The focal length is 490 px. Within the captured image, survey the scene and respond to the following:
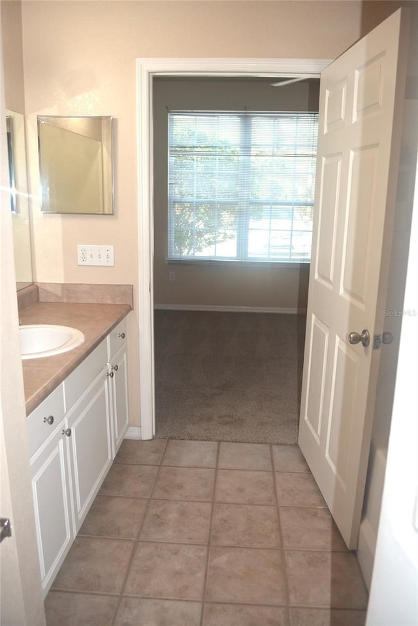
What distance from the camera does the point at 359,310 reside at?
1.94m

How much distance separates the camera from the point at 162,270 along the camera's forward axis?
20.1ft

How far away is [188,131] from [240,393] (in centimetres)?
345

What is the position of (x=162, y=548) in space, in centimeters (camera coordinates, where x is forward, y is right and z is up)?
(206, -19, -99)

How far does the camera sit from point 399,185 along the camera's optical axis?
210 cm

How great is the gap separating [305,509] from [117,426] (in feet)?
3.44

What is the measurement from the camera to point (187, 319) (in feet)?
19.0

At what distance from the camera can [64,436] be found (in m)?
1.80

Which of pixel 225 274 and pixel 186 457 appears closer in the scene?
pixel 186 457

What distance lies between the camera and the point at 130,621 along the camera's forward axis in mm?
1700

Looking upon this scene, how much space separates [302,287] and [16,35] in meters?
4.33

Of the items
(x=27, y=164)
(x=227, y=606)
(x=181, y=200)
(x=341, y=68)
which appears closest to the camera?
(x=227, y=606)

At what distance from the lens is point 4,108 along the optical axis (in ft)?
3.11

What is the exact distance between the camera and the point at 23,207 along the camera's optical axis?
8.54 feet

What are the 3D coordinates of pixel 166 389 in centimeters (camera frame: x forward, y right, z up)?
(371, -32, -58)

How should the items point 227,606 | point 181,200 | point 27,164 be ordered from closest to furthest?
1. point 227,606
2. point 27,164
3. point 181,200

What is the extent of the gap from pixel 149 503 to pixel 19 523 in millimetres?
1283

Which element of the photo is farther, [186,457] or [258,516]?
[186,457]

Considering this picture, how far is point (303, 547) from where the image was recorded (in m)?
2.08

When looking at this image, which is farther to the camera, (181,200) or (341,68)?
(181,200)

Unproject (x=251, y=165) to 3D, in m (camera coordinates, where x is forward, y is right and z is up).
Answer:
(5.81, 0.51, 1.76)

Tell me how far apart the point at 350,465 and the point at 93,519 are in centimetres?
118

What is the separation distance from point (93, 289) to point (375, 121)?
168 centimetres
